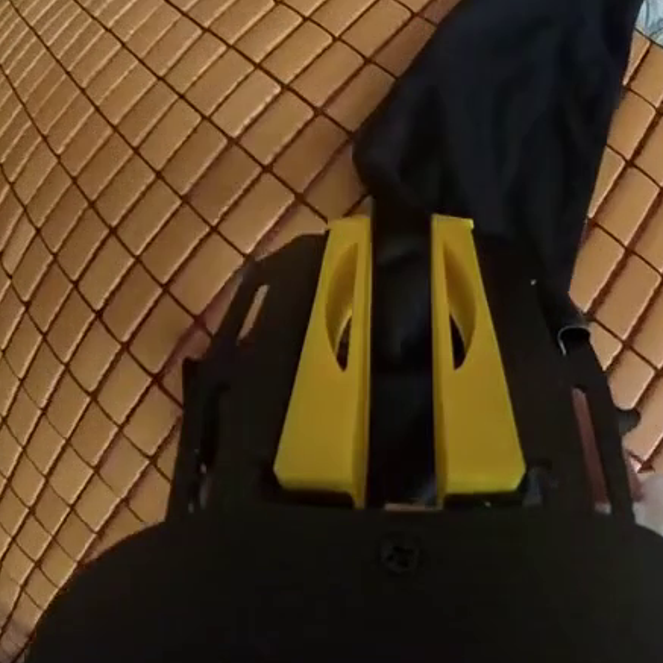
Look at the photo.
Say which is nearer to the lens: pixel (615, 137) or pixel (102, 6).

Pixel (615, 137).

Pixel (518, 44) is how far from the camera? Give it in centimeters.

Approximately 20.2 centimeters.

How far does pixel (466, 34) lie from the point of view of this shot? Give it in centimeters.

Approximately 20.4 centimeters.

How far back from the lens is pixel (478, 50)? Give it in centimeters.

Approximately 20.4 centimeters.

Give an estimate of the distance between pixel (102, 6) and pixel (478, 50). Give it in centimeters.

Approximately 31.5 centimeters.

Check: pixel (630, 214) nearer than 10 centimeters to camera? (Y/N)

N.

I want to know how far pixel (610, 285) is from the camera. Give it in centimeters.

Approximately 21.0 centimeters.

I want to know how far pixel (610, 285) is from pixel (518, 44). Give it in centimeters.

Approximately 16.0 centimeters.

